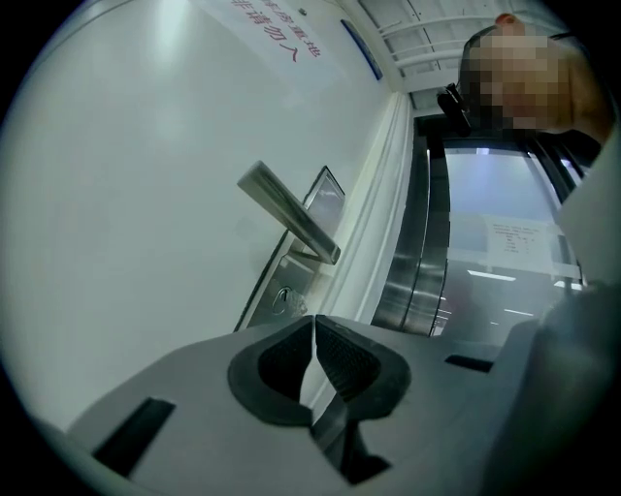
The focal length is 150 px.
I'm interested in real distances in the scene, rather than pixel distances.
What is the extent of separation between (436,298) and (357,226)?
44.7cm

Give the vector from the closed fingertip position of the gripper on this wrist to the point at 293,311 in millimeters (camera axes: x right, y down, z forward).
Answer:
(-34, 37, 82)

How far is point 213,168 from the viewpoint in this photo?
4.35 inches

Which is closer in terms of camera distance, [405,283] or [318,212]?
[318,212]

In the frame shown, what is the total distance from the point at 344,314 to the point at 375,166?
309 millimetres

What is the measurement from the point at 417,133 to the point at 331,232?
3.432ft

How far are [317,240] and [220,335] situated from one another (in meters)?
0.15

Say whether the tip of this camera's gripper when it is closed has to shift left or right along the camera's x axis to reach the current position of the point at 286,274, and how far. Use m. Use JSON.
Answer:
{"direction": "left", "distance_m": 0.039}

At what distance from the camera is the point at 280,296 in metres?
0.17

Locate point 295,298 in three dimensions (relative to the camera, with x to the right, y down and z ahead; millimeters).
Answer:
(-23, 72, 193)

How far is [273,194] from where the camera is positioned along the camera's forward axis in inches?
3.66

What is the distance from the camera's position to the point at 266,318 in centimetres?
16.3

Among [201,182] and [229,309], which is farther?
[229,309]

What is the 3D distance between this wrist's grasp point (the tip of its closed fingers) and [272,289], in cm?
7.9

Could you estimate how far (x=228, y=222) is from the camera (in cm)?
13.0

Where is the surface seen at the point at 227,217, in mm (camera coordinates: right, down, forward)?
(-81, -28, 128)

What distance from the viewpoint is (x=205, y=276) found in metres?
0.12

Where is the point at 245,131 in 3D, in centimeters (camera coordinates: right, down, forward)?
(-7.0, -12.1, 12.2)

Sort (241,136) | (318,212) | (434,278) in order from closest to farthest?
(241,136)
(318,212)
(434,278)

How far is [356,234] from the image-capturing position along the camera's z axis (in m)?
0.24

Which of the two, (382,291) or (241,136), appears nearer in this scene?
(241,136)

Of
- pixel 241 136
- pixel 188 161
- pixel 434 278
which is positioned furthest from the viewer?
pixel 434 278

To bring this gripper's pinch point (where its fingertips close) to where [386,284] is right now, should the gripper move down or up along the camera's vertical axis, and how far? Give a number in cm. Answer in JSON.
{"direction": "down", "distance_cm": 7.4}

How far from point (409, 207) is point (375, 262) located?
412 millimetres

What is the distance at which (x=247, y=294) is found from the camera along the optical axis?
152mm

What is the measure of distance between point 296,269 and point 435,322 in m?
0.52

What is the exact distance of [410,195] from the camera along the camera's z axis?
0.53 meters
